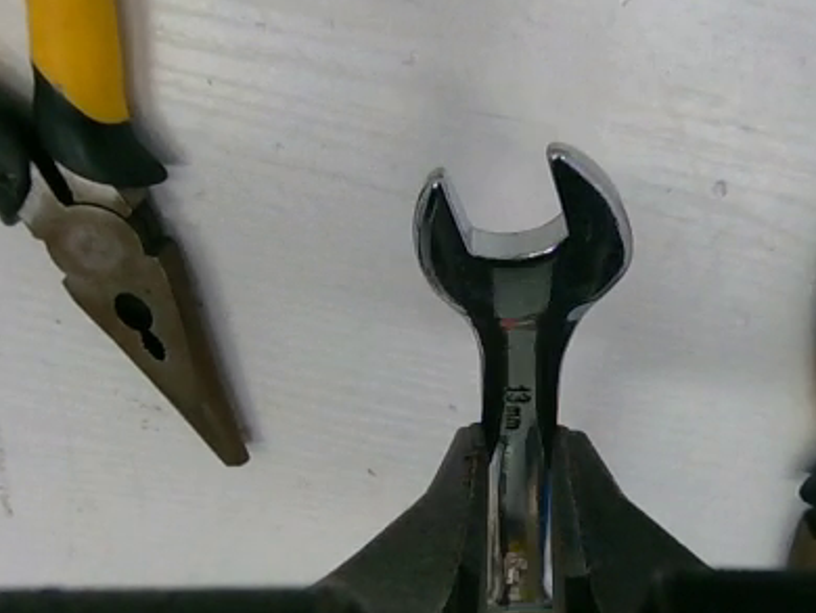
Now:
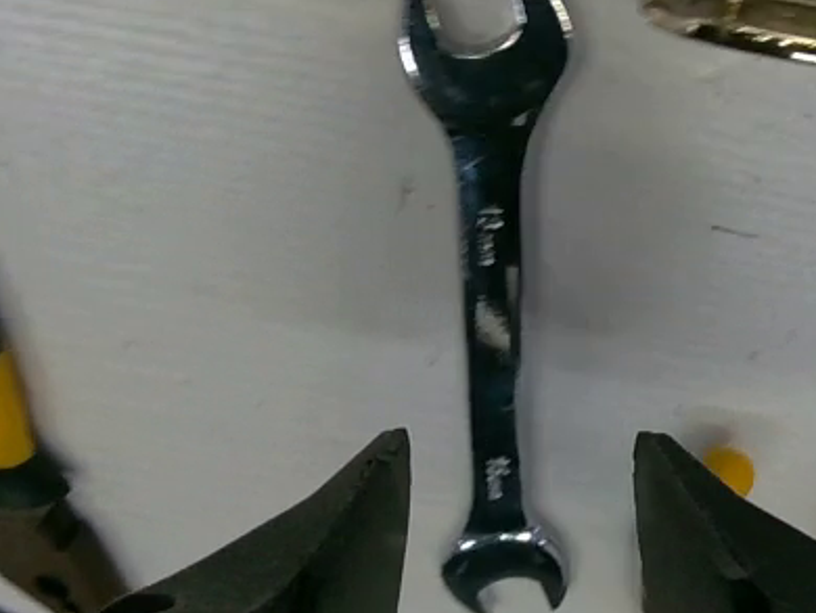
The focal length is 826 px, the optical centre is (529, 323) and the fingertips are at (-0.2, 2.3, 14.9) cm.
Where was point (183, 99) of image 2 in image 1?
out of view
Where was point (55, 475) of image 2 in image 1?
[149, 157]
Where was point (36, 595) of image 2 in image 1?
[115, 323]
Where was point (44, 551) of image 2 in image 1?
[130, 256]
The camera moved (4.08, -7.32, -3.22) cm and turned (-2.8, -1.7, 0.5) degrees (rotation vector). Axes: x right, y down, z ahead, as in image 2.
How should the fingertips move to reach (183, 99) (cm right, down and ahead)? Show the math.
In image 1: out of view, so can't triangulate
Depth by eye ≈ 14.3 cm
Right of the camera = (x - centre x) · depth / focal length = (183 - 529) · 14.3 / 826 = -6.0 cm
Down from the camera = (y - centre y) · depth / focal length = (99 - 323) · 14.3 / 826 = -3.9 cm
Offset = (right, down, depth) - fingertips = (-6.0, -3.9, 14.3) - (-0.2, 2.3, 14.9) = (-5.8, -6.2, -0.6) cm
Between the fingers? no
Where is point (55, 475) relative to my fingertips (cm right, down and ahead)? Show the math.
In image 1: (149, 157)
Lens distortion: small
With the camera's turn undone = (149, 157) rotated by (2.8, 1.7, -0.5) degrees = (173, 120)
Parallax in y = 120 - 475 = -355 px
Pixels from centre = 120 - 323 = -203 px
Depth = (focal length · move down - pixels from centre · move ahead) / parallax = (826 · (-7.32) - (-203) · (-3.22)) / (-355) = (-6046.32 - 653.66) / (-355) = -6699.98 / (-355) = 18.9 cm
Right of the camera ≈ -11.0 cm
Down from the camera ≈ 3.5 cm
Offset = (right, down, depth) - fingertips = (-11.0, 3.5, 18.9) - (-0.2, 2.3, 14.9) = (-10.8, 1.2, 4.0) cm
Between the fingers? no
